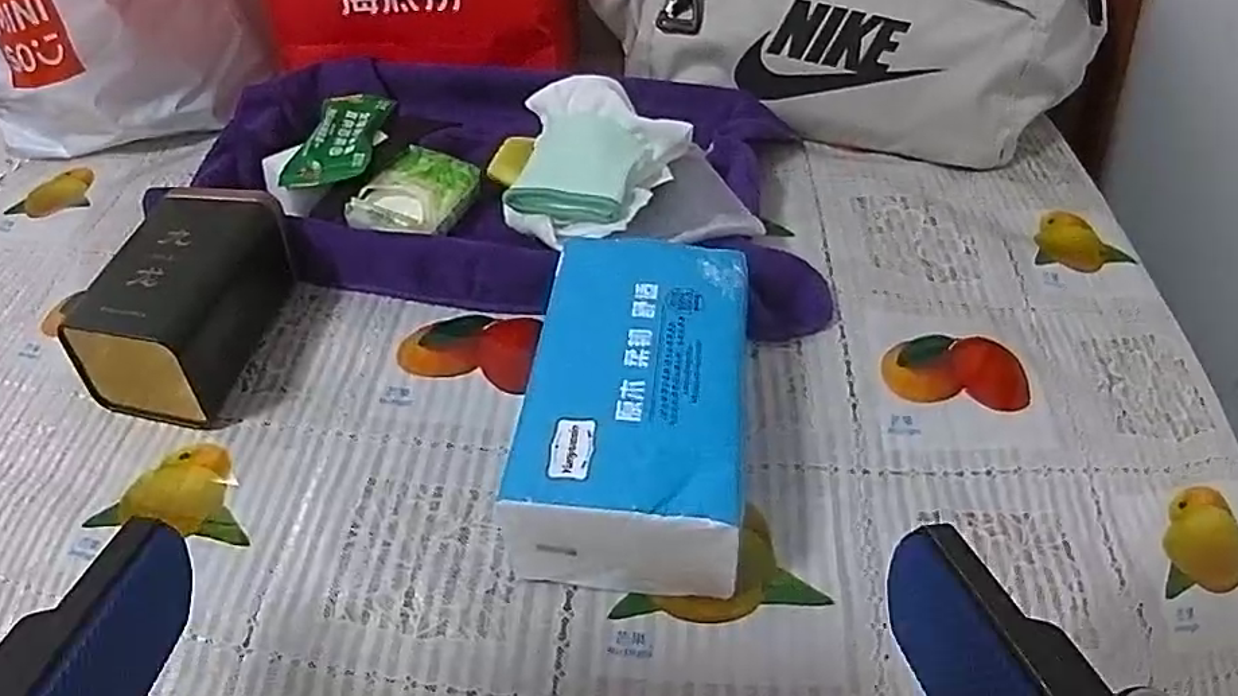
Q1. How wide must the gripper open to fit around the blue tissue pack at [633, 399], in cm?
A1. ~8.7 centimeters

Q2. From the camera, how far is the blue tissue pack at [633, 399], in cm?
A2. ~31.3 centimeters

